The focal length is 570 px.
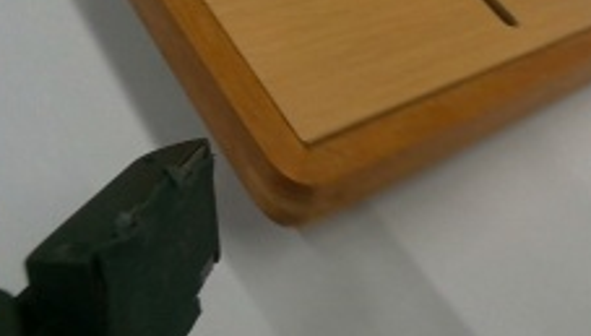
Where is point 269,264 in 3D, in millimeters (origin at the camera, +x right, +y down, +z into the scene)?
(-6, 23, 142)

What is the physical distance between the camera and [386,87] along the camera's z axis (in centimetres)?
14.4

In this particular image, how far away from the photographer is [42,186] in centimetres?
14.8

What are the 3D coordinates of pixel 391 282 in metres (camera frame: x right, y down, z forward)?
(0.025, 0.029, 0.142)

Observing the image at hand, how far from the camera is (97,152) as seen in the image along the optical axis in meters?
0.15

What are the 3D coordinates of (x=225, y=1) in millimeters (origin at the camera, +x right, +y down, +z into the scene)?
(-18, -44, 150)

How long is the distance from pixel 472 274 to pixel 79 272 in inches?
4.16

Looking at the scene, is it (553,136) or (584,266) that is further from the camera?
(553,136)

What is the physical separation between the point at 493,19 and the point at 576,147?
0.160 ft

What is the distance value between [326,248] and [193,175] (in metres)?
0.07

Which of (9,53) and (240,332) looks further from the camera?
(9,53)

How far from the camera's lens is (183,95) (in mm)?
167

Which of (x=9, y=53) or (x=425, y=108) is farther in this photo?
(x=9, y=53)

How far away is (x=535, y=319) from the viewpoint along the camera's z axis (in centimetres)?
13.9

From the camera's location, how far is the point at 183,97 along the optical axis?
0.17 metres

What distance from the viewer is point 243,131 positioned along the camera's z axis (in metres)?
0.13

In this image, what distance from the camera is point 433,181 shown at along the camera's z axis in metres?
0.16

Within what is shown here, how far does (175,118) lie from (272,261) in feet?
0.16

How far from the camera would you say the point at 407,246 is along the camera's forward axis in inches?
5.81

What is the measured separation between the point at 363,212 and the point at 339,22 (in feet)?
0.17
